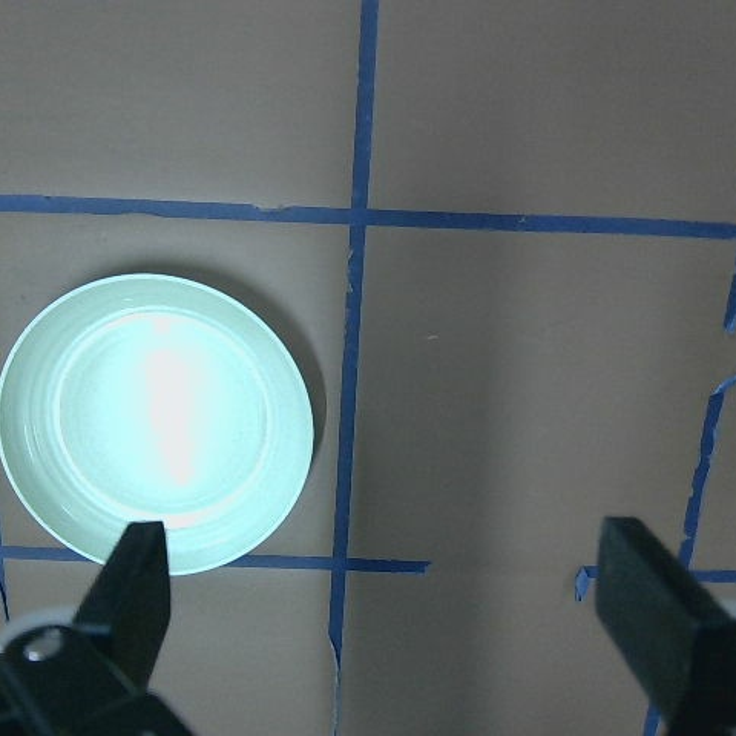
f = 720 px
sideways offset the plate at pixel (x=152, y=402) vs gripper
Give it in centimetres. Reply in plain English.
13.1 centimetres left, roughly.

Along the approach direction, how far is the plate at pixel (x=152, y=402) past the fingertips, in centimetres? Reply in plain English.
Approx. 29.5 centimetres.

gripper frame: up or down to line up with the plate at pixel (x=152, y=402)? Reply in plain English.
The gripper should go down.

